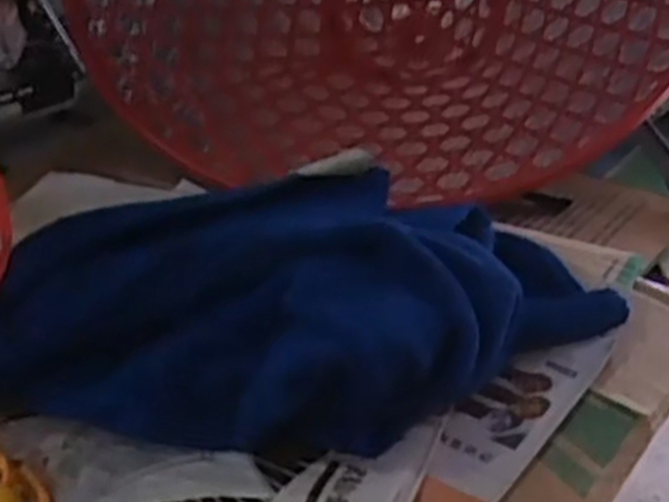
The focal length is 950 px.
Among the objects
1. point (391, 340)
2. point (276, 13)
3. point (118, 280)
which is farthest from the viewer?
point (276, 13)

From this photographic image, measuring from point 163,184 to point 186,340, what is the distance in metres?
0.206

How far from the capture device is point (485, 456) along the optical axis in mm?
367

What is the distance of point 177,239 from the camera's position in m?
0.405

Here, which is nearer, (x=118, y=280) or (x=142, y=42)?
(x=118, y=280)

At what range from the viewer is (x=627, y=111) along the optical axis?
0.517 metres

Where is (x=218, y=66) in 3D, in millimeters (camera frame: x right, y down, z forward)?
(-74, -122, 637)

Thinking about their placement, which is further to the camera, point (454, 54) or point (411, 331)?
point (454, 54)

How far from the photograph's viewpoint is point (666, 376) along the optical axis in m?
0.400

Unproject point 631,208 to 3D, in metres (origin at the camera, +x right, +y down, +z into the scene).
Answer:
(0.180, -0.025, 0.553)

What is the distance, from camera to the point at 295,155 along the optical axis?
590 mm

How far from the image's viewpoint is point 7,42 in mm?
636

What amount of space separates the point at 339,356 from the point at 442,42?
1.420ft

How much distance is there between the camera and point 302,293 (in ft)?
1.179

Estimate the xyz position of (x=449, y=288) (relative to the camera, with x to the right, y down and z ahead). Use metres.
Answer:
(0.045, 0.014, 0.366)

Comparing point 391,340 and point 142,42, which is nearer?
point 391,340

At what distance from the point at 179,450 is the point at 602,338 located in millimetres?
183

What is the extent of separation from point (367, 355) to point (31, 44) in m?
0.406

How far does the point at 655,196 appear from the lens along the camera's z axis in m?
0.558

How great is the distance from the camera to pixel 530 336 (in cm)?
41.1

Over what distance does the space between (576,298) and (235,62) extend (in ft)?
1.054

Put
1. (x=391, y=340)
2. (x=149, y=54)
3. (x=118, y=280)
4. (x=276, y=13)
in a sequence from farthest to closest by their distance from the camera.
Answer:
(x=276, y=13) → (x=149, y=54) → (x=118, y=280) → (x=391, y=340)

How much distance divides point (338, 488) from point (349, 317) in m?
0.061
